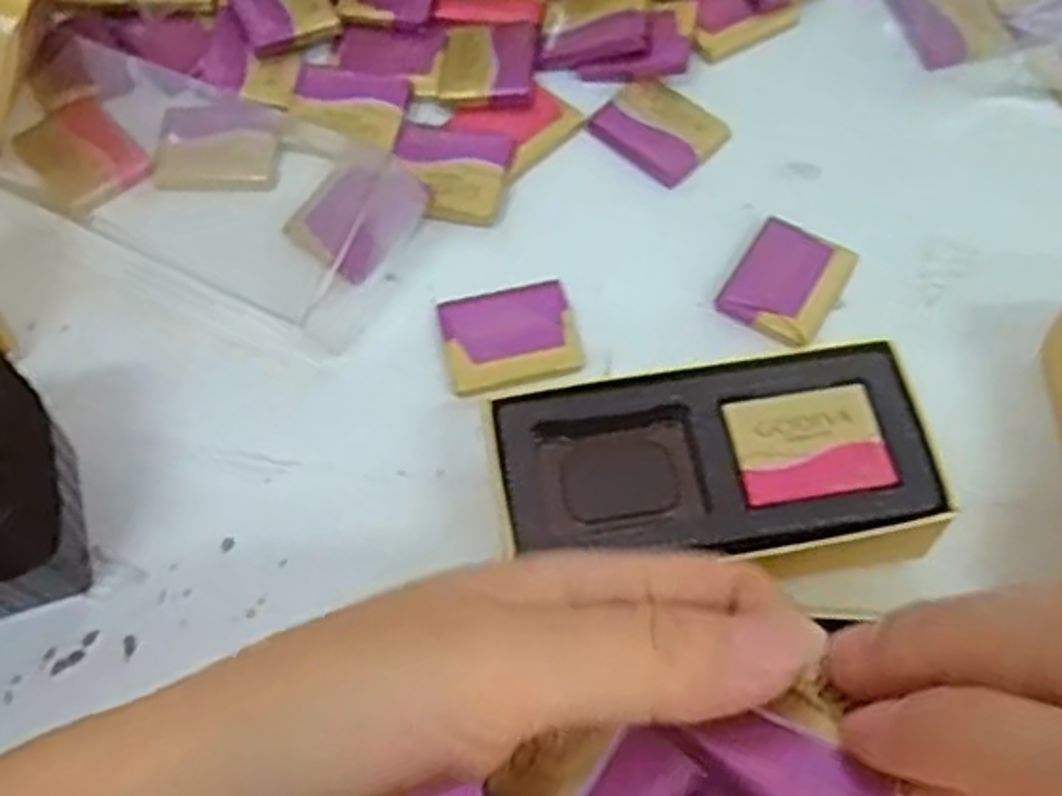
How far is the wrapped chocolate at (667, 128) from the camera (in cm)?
36.4
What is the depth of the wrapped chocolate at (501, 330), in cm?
32.4
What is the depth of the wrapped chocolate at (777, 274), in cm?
33.7
